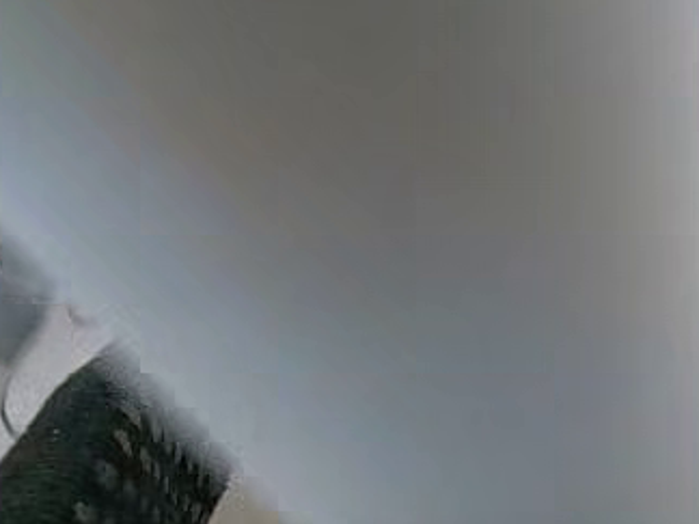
Less than 100 mm between the lens and the surface at (x=223, y=24)? Answer in JSON. Answer: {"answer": true}
Quick one: depth of the surface at (x=309, y=106), in mm? Answer in JSON. Answer: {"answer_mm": 72}
Estimate the distance that separates the surface at (x=162, y=460) and the surface at (x=391, y=130). Measure in mm. Answer in JSON. Answer: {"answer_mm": 37}
Please estimate how far the surface at (x=309, y=106) lies from the surface at (x=227, y=318). Measure in mm. Answer in JSON. Answer: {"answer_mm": 22}
Could you estimate how far the surface at (x=339, y=216) is from the camera, in mm? Answer in JSON. Answer: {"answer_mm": 77}
